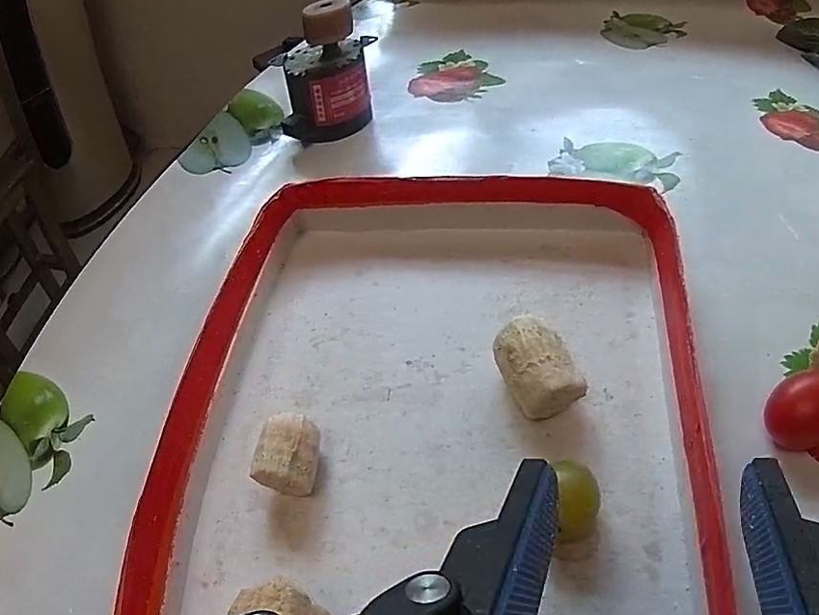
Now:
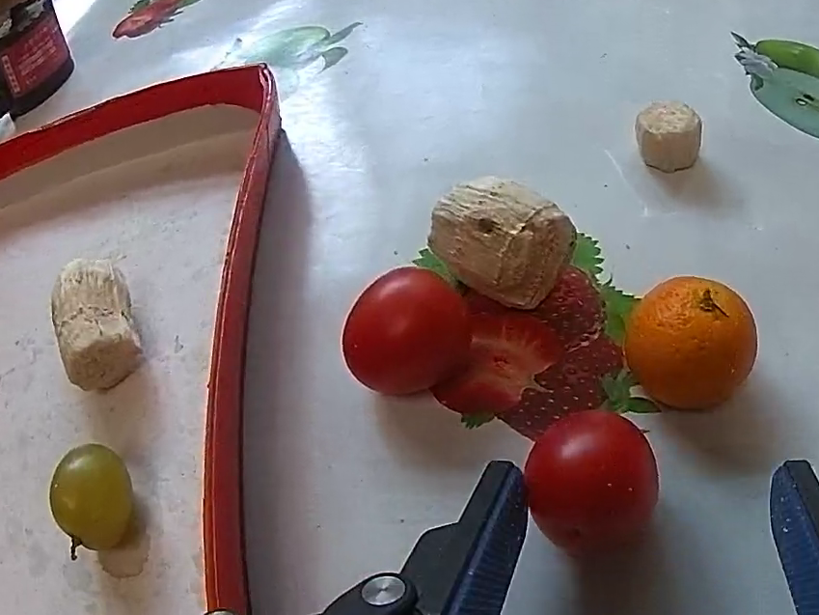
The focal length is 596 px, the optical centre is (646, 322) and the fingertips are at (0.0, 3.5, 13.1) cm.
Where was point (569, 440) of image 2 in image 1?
out of view
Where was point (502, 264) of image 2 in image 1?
out of view
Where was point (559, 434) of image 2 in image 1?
out of view
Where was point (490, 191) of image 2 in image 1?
out of view
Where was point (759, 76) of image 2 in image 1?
out of view
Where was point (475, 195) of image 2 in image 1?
out of view
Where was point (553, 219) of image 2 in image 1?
out of view
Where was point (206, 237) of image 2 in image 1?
[611, 316]
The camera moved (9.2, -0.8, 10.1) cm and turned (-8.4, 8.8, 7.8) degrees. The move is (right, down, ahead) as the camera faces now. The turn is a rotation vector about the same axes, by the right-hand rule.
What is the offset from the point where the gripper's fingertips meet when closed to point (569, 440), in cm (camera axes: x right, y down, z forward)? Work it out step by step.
Match in image 1: out of view, so can't triangulate
Estimated depth ≈ 12.4 cm
Right of the camera = (x − centre x) × depth ÷ focal length = (569 − 646) × 12.4 ÷ 596 = -1.6 cm
Down from the camera = (y − centre y) × depth ÷ focal length = (440 − 322) × 12.4 ÷ 596 = 2.5 cm
Offset = (right, down, depth) − fingertips = (-1.6, 2.5, 12.4) − (0.0, 3.5, 13.1) = (-1.6, -1.0, -0.7) cm
Would the fingertips close on that exact spot? maybe
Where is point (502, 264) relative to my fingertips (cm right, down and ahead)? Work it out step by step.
Match in image 1: out of view, so can't triangulate
Estimated depth ≈ 15.1 cm
Right of the camera ≈ -3.8 cm
Down from the camera ≈ -1.5 cm
Offset = (right, down, depth) − fingertips = (-3.8, -1.5, 15.1) − (0.0, 3.5, 13.1) = (-3.8, -5.0, 2.0) cm
Would the fingertips close on that exact spot? no
